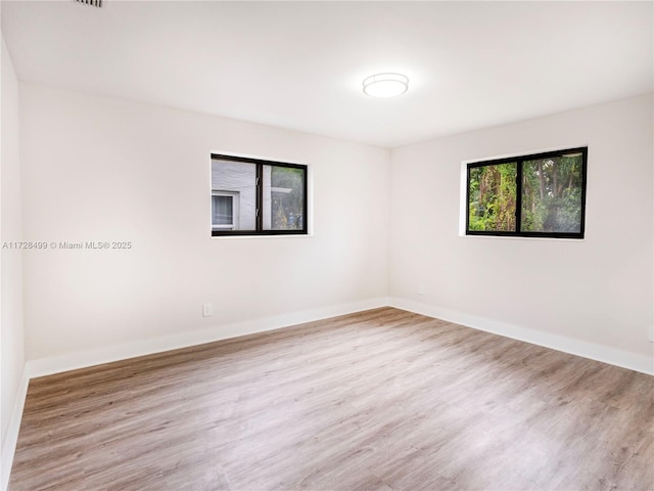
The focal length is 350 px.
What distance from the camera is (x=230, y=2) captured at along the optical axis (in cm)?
178

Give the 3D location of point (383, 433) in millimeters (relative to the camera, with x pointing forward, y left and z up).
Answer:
(2074, -339, -1121)

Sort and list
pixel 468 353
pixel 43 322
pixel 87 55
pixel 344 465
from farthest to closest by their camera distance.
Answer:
1. pixel 468 353
2. pixel 43 322
3. pixel 87 55
4. pixel 344 465

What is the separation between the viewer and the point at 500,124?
12.6ft

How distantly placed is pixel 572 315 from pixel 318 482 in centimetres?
300

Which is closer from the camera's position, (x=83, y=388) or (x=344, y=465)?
(x=344, y=465)

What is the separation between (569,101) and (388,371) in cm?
288

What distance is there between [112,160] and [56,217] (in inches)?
25.7

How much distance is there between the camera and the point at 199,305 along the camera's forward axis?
3570 mm

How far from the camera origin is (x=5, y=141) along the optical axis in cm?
211

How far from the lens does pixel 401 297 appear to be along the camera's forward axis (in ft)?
16.7

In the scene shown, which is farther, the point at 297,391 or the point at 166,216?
the point at 166,216

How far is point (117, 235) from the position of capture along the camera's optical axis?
311 centimetres

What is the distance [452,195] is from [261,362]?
302 centimetres

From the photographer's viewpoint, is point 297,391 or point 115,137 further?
point 115,137

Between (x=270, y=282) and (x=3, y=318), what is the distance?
2.40 meters

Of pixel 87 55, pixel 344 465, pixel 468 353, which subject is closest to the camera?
pixel 344 465

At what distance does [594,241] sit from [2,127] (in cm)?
458

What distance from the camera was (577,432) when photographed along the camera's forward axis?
2100 millimetres

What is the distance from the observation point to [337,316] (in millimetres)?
4637

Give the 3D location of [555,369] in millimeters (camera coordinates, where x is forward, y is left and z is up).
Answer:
(2988, -1967, -1070)

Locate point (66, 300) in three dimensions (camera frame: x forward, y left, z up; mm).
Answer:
(2916, 2186, -460)

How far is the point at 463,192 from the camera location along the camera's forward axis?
4.34m
